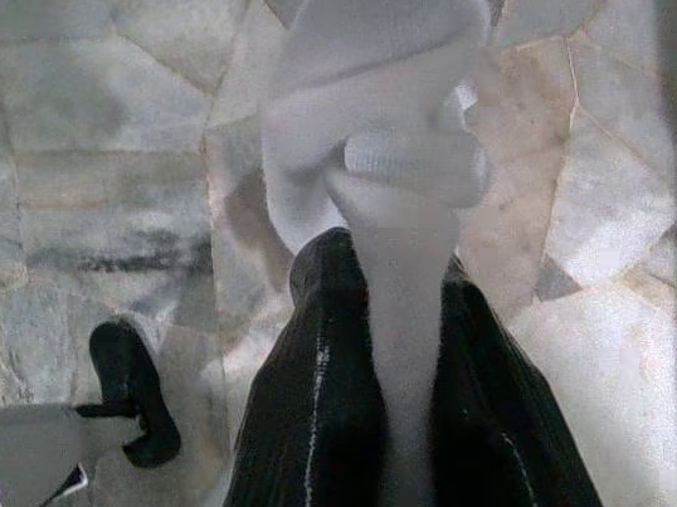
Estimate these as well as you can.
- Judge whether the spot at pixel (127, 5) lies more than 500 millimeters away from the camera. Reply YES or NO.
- YES
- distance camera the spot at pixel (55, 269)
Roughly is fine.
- 689 millimeters
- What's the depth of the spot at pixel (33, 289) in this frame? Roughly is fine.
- 691 millimeters
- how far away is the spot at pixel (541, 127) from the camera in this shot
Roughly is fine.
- 634 millimeters
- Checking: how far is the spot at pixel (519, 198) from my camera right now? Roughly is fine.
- 636 millimeters
